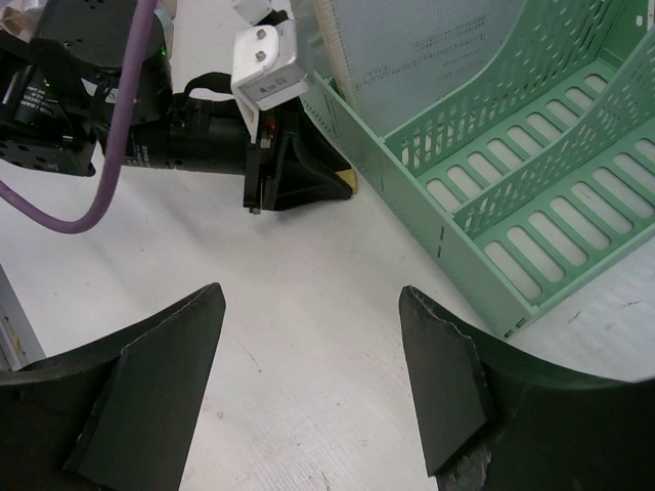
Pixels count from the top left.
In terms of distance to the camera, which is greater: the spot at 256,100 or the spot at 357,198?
Farther: the spot at 357,198
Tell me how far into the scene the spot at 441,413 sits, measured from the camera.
Somewhere near 3.9 inches.
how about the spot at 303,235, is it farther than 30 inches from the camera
no
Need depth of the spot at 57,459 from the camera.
2.4 inches.
